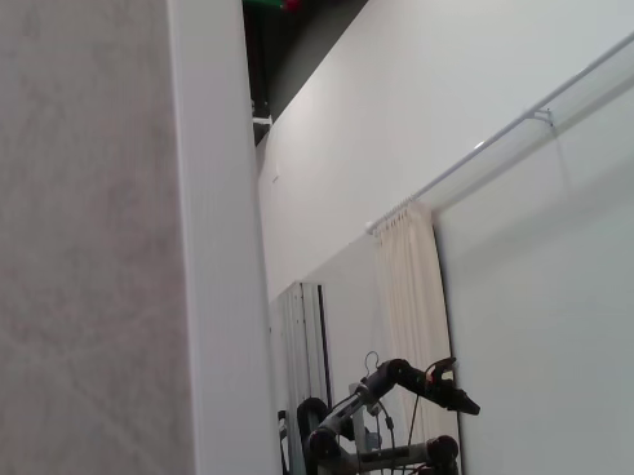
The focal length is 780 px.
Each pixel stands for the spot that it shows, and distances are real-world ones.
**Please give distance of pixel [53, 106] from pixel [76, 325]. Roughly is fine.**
Approximately 16 cm

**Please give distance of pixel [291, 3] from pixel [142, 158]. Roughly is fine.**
Approximately 560 cm

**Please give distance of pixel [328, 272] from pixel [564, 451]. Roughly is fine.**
Approximately 231 cm

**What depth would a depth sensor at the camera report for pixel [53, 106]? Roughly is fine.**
Approximately 58 cm

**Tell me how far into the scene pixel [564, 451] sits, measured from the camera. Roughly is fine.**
Approximately 285 cm

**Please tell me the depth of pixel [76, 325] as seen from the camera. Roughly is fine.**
Approximately 55 cm

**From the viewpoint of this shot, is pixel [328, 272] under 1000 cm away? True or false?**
True

